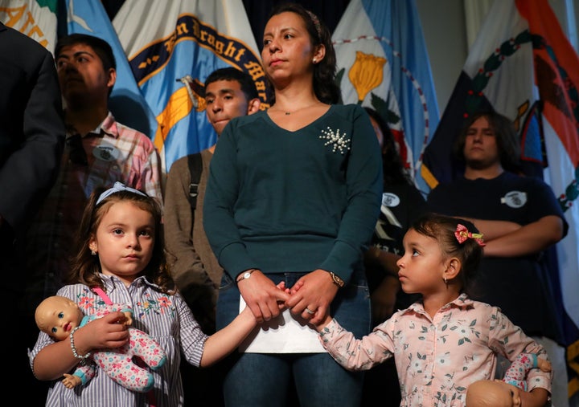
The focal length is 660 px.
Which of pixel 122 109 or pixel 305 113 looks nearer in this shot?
pixel 305 113

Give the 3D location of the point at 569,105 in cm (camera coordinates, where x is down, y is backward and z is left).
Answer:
(-63, -423, -179)

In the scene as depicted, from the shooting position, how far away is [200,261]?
283 centimetres

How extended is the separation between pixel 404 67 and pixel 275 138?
2.42 meters

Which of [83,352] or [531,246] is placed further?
[531,246]

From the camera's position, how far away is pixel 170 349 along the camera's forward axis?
2090 mm

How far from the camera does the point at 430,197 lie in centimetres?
368

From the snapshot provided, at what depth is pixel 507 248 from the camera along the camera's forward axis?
128 inches

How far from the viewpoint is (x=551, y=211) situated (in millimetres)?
3443

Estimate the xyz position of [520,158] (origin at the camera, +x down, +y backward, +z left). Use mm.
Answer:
(-279, -4094, -1430)

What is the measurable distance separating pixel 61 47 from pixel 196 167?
95 cm

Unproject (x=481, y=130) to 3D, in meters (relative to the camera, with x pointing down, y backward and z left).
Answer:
(-0.43, -3.91, -1.13)

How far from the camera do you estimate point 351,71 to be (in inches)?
165

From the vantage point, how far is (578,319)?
3.86m

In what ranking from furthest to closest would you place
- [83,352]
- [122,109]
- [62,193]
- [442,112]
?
1. [442,112]
2. [122,109]
3. [62,193]
4. [83,352]

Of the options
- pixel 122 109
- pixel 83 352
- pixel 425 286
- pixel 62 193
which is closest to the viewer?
pixel 83 352

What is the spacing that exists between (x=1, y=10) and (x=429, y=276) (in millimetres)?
2649

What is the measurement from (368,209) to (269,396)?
0.66 m

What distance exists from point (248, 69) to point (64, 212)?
58.8 inches

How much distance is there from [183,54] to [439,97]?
1916mm

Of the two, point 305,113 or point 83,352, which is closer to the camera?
point 83,352

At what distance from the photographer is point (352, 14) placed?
14.2ft

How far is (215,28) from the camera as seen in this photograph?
3986 millimetres
